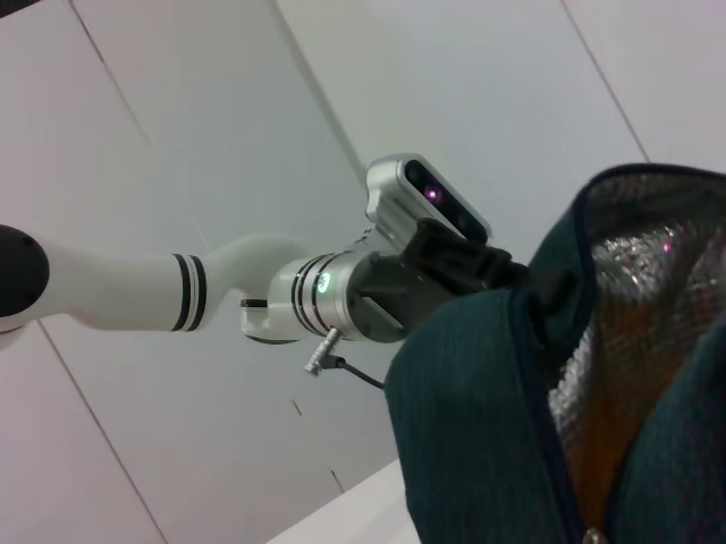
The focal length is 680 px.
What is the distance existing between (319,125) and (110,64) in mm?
469

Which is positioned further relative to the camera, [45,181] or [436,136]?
[45,181]

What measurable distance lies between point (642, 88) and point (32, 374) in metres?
1.325

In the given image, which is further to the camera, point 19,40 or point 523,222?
point 19,40

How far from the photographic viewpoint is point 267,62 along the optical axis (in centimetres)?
154.5

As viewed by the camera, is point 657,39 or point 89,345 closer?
point 657,39

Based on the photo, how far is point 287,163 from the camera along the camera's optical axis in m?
1.547

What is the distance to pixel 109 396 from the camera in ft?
4.907

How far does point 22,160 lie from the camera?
1483 millimetres

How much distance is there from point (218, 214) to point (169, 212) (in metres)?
0.105

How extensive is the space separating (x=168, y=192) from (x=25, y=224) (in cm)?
30.4

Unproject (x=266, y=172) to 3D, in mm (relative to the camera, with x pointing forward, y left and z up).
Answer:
(1542, 235, 229)

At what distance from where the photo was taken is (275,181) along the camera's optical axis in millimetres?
1544

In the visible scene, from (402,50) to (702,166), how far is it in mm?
527

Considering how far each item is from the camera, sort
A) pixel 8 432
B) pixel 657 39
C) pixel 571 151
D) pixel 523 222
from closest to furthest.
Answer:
1. pixel 657 39
2. pixel 571 151
3. pixel 523 222
4. pixel 8 432

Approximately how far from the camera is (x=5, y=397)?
1466mm

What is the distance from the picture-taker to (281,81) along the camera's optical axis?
1548 millimetres

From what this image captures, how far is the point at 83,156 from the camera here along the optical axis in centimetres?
149.9

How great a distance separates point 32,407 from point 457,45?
3.807 ft

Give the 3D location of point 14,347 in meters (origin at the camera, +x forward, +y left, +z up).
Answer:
(1.473, 0.757, -0.154)

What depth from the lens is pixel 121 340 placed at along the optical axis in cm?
150.2

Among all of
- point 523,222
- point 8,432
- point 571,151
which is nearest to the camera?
point 571,151

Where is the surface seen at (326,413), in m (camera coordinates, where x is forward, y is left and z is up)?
(1.544, 0.100, -0.311)
